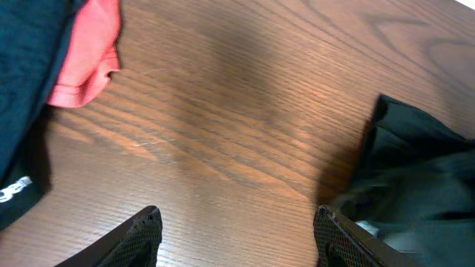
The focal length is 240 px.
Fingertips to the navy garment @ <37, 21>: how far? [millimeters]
206 mm

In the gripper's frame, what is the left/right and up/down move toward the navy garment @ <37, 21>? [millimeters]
149 mm to the left / 70 mm up

